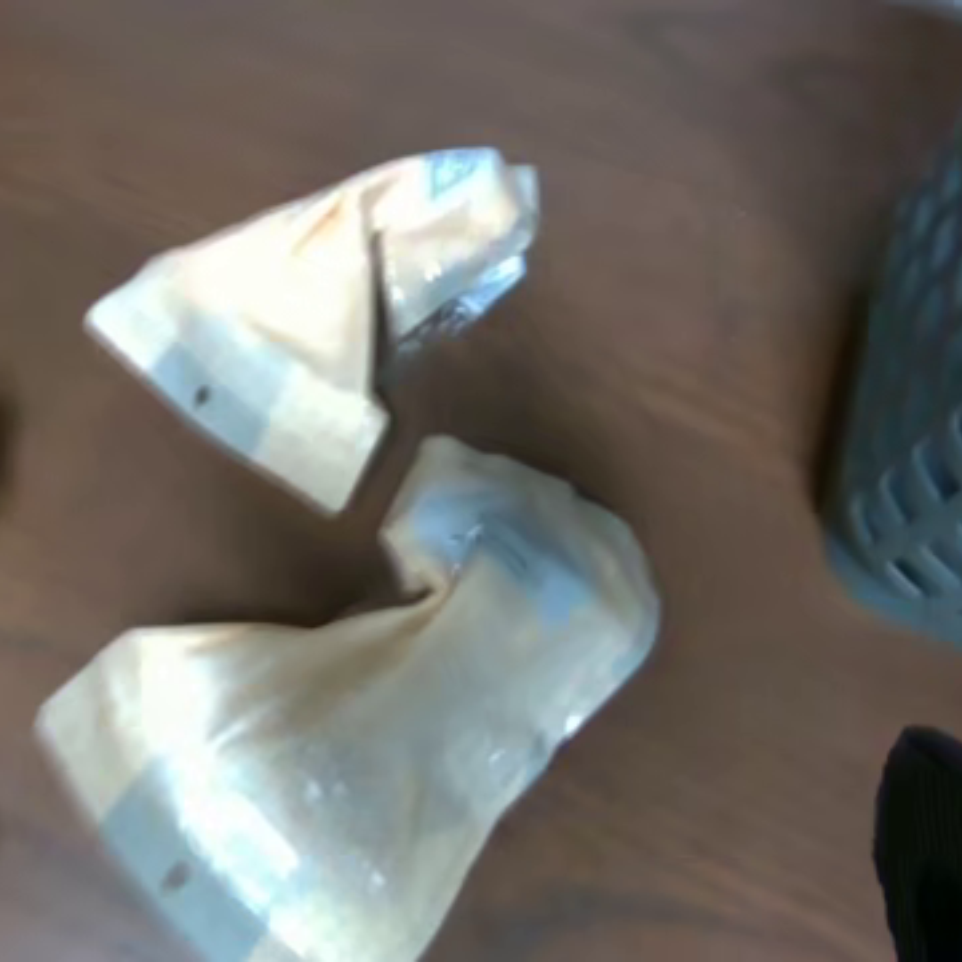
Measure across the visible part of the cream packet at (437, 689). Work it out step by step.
Actual span ≈ 21.2 cm
Endpoints: (136, 880), (642, 561)
Span in the image = √((642 - 136)² + (880 - 561)²) = 598 px
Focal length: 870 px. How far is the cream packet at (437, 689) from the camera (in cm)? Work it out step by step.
Distance = focal length × actual span / span in the image = 870 × 21.2 / 598 = 30.8 cm
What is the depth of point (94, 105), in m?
0.442
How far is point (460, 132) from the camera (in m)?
0.448
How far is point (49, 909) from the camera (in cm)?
29.6
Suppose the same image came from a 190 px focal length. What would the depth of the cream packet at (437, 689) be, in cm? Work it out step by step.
Distance = focal length × actual span / span in the image = 190 × 21.2 / 598 = 6.7 cm
